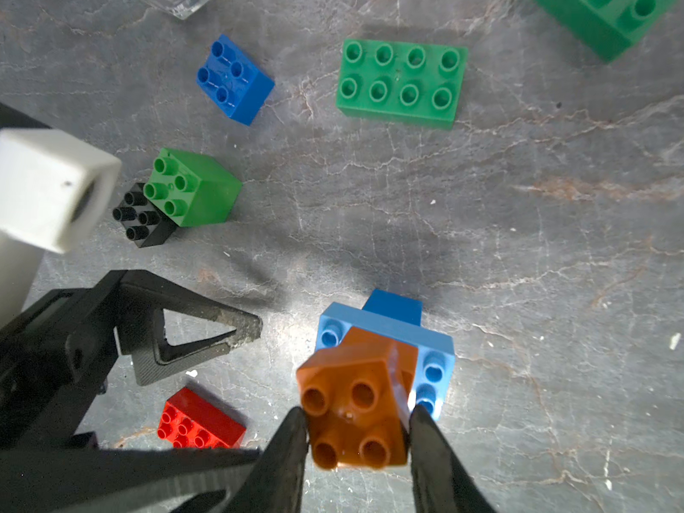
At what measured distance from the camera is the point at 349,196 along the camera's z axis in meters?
0.183

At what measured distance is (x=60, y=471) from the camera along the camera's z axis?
81 millimetres

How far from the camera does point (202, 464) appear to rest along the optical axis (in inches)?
3.82

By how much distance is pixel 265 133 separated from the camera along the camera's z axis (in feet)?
0.635

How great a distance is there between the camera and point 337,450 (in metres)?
0.088

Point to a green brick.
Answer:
(604, 26)

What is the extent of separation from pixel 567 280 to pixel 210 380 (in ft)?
0.866

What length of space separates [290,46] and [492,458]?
27.7cm

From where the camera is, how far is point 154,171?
0.585ft

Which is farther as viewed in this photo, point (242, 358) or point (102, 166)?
point (242, 358)

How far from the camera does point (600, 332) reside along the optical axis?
6.01 inches

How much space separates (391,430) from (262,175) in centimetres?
16.6

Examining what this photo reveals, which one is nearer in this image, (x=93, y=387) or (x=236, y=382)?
(x=93, y=387)

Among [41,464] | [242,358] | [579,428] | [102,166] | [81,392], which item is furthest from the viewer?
[242,358]

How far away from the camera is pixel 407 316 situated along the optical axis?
157 millimetres

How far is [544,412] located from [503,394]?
2.4 cm

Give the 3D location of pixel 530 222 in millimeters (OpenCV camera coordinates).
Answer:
(105, -18, 155)

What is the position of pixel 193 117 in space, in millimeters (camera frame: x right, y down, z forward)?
(-104, -91, 208)
